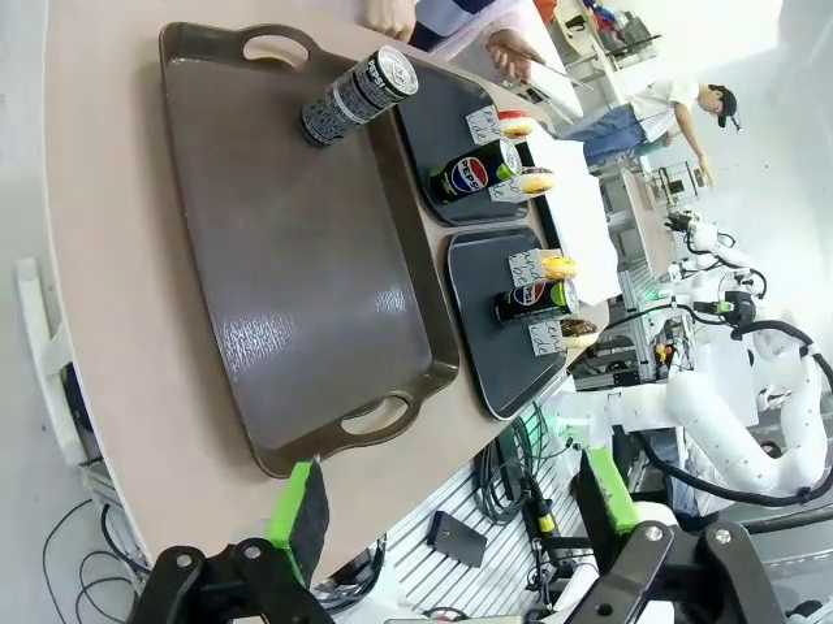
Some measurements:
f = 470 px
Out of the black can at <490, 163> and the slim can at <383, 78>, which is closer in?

slim can

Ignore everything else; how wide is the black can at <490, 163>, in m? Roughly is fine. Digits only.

0.05

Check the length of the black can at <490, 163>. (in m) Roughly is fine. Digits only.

0.12

